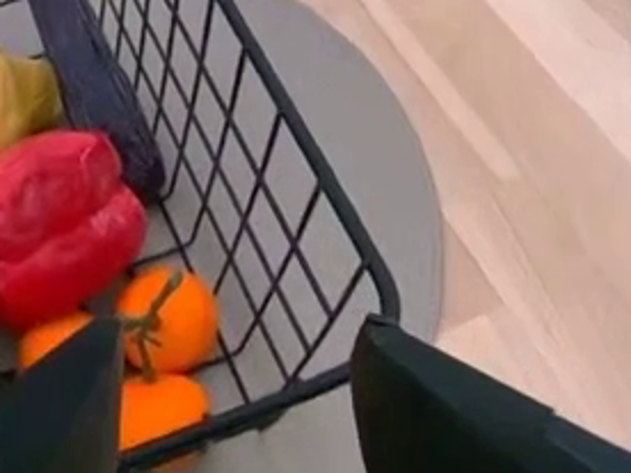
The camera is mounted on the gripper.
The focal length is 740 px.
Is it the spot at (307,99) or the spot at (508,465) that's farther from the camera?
The more distant is the spot at (307,99).

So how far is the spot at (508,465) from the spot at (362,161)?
About 31 cm, straight-line.

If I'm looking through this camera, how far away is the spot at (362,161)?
It's roughly 38 cm from the lens.

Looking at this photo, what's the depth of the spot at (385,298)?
Approximately 21 cm.

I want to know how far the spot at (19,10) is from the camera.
Estimated at 41 cm.

